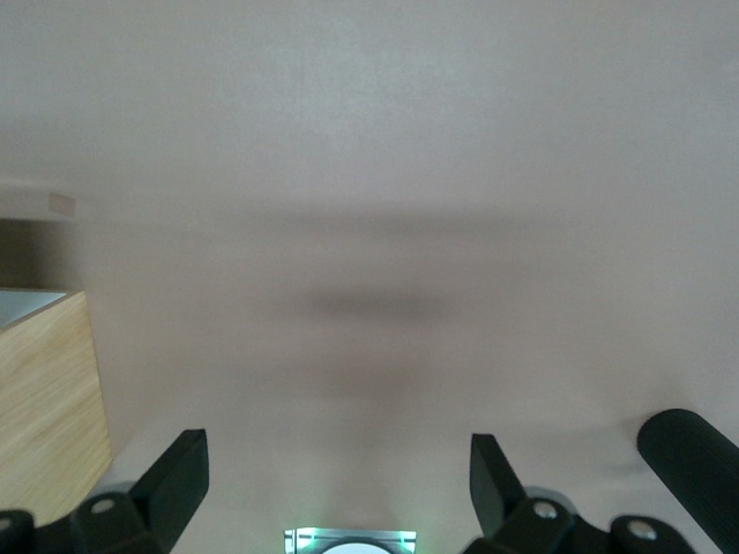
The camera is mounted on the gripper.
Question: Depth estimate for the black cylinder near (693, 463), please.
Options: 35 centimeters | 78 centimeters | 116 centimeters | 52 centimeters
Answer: 52 centimeters

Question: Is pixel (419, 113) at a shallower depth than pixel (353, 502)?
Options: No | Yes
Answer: Yes

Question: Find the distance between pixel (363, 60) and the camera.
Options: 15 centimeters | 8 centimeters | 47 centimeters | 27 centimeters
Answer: 47 centimeters

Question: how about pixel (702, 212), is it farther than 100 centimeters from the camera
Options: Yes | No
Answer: No

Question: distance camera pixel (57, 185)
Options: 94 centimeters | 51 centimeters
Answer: 51 centimeters

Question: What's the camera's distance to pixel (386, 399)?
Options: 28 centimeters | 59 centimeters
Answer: 59 centimeters

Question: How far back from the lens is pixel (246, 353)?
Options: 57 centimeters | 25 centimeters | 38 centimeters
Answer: 57 centimeters

